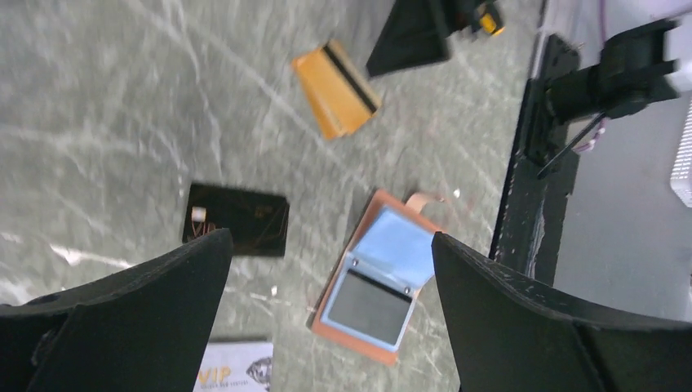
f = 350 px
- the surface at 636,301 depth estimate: 23.0 inches.
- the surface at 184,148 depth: 12.0 inches.
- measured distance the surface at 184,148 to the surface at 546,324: 12.0 inches.
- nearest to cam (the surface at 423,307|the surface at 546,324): The surface at 546,324.
